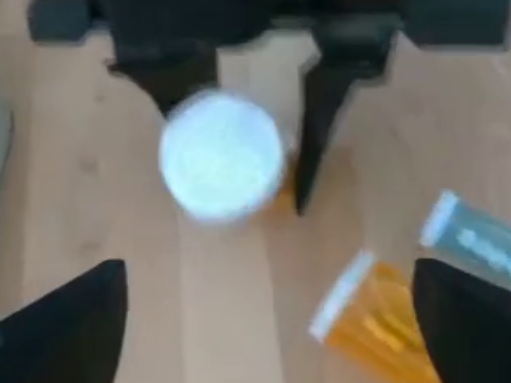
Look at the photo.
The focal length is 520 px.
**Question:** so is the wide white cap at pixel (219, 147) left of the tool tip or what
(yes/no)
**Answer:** yes

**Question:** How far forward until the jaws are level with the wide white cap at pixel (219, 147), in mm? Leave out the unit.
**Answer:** 81

